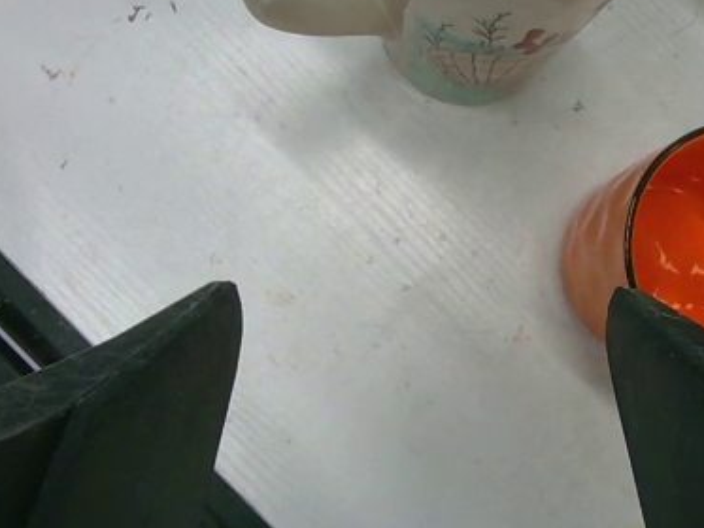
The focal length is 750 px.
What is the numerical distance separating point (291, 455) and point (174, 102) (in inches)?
6.15

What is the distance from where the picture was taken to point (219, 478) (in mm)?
315

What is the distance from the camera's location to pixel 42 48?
0.326m

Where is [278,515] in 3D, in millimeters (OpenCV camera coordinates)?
(-29, 101, 312)

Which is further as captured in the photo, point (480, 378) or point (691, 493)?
point (480, 378)

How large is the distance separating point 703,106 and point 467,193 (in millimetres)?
121

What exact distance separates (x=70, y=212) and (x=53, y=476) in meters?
0.258

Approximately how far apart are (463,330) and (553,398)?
49 millimetres

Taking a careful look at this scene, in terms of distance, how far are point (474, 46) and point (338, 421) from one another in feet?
0.533

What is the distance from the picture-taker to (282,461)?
1.030ft

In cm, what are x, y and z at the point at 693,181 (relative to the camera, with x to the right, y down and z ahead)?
(14.3, -3.4, 29.6)

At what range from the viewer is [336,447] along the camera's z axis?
1.032 feet

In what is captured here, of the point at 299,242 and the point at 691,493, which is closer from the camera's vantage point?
the point at 691,493

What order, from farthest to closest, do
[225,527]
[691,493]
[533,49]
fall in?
[225,527], [533,49], [691,493]

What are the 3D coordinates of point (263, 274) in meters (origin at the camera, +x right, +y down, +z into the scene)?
(-0.036, 0.004, 0.319)

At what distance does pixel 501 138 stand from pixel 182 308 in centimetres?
22.5

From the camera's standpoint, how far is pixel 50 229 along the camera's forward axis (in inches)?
12.60

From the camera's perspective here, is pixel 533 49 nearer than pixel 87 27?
Yes

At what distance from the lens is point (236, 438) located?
31.5 centimetres

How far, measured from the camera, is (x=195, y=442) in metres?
0.126

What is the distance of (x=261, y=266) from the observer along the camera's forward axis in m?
0.320

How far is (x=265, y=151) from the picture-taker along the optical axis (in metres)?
0.323

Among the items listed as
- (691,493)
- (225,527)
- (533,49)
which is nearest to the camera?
(691,493)
